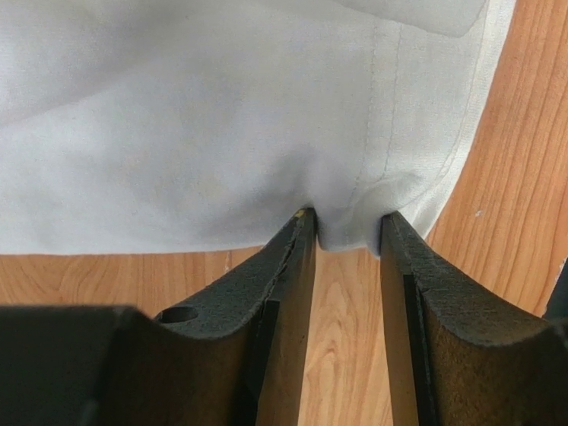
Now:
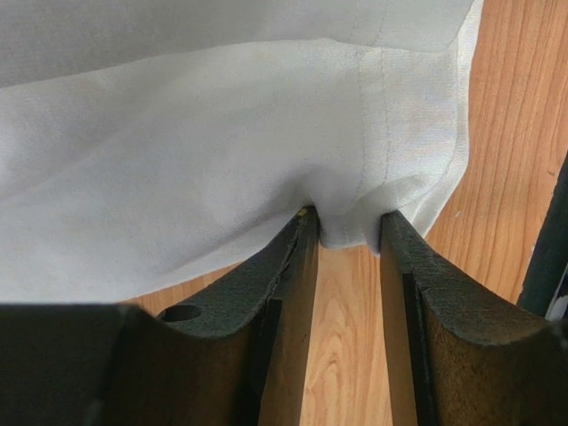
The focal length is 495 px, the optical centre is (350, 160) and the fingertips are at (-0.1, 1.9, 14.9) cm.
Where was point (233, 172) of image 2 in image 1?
[239, 137]
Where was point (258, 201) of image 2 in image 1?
[262, 165]
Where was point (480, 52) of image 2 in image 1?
[516, 36]
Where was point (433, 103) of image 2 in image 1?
[446, 93]
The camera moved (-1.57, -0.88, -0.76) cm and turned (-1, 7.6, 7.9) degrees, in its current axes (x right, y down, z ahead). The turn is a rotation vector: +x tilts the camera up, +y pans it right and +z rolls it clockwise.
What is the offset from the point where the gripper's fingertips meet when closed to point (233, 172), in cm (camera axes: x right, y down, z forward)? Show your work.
Same point in image 1: (239, 137)
Lens distortion: small
Without the rotation = (239, 137) rotated by (1, -7.6, -7.9) degrees = (165, 148)
Disparity in x = 165 − 233 = -68 px
Pixels from centre = 165 − 350 = -185 px
Depth = (focal length × move right − pixels from centre × move ahead) ÷ disparity = (495 × (-1.57) − (-185) × (-0.76)) ÷ (-68) = (-777.15 − 140.6) ÷ (-68) = -917.75 ÷ (-68) = 13.5 cm
Right of the camera = (x − centre x) × depth ÷ focal length = (233 − 350) × 13.5 ÷ 495 = -3.2 cm
Down from the camera = (y − centre y) × depth ÷ focal length = (172 − 160) × 13.5 ÷ 495 = 0.3 cm
From the fingertips = (right, down, depth) − fingertips = (-3.2, 0.3, 13.5) − (-0.1, 1.9, 14.9) = (-3.1, -1.6, -1.4) cm
Is that point where the fingertips would close? no
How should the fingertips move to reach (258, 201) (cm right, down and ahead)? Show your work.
Same point in image 1: (262, 165)
Lens distortion: small
Without the rotation = (262, 165) rotated by (1, -7.6, -7.9) degrees = (193, 173)
Disparity in x = 193 − 258 = -65 px
Pixels from centre = 193 − 350 = -157 px
Depth = (focal length × move right − pixels from centre × move ahead) ÷ disparity = (495 × (-1.57) − (-157) × (-0.76)) ÷ (-65) = (-777.15 − 119.32) ÷ (-65) = -896.47 ÷ (-65) = 13.8 cm
Right of the camera = (x − centre x) × depth ÷ focal length = (258 − 350) × 13.8 ÷ 495 = -2.6 cm
Down from the camera = (y − centre y) × depth ÷ focal length = (201 − 160) × 13.8 ÷ 495 = 1.1 cm
From the fingertips = (right, down, depth) − fingertips = (-2.6, 1.1, 13.8) − (-0.1, 1.9, 14.9) = (-2.5, -0.8, -1.1) cm
Is that point where the fingertips would close? maybe
